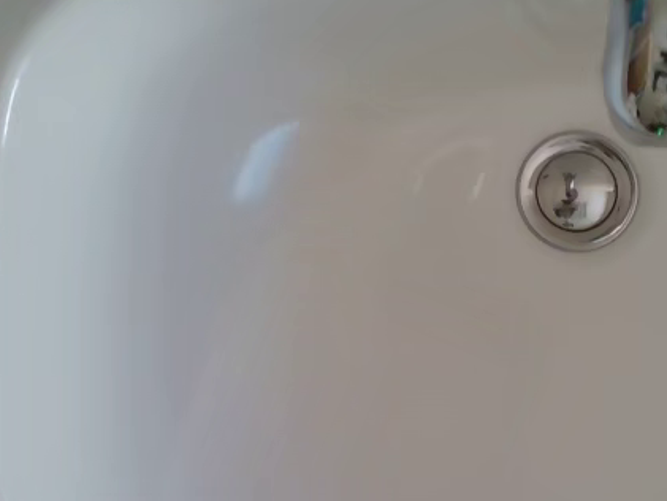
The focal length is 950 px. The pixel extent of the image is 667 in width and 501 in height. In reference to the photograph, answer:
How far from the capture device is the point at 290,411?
37.5 cm

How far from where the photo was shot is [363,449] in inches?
14.60

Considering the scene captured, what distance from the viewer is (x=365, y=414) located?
37.2 centimetres

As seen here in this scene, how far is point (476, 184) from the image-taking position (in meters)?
0.378

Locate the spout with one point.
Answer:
[666, 18]

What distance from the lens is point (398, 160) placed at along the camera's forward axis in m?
0.380

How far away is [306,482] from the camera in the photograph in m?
0.372

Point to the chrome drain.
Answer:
(579,191)

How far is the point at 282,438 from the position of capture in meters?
0.374
